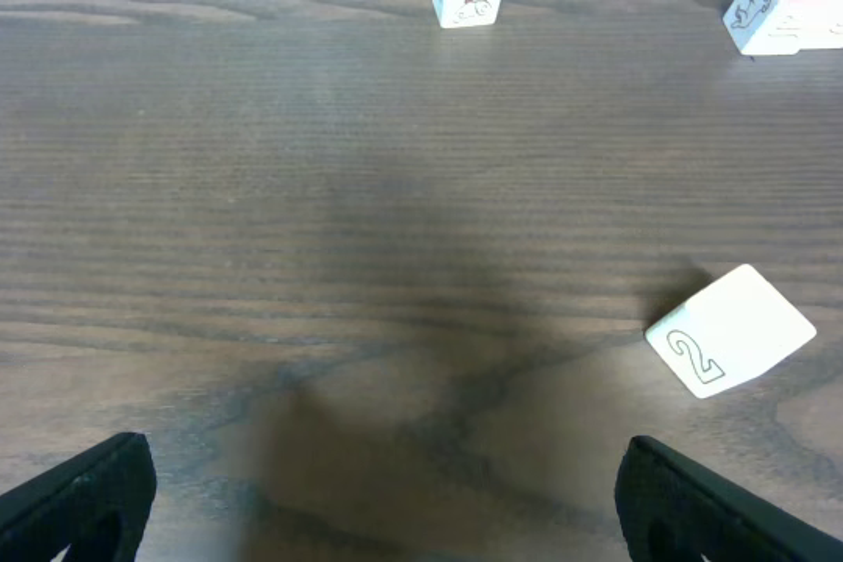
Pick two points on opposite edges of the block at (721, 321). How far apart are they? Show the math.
Real size ≈ 3.0 cm
Edges: (700, 292), (760, 374)
Size in pixels = sqrt((760 - 700)^2 + (374 - 292)^2) = 102 px
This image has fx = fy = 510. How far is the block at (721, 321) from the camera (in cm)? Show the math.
Distance from the camera = focal length * real size / size in pixels = 510 * 3.0 / 102 = 15.0 cm
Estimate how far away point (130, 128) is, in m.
0.231
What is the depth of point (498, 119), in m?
0.237
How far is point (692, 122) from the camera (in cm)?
23.8
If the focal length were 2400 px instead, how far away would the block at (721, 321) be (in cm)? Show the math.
Distance from the camera = focal length * real size / size in pixels = 2400 * 3.0 / 102 = 70.6 cm
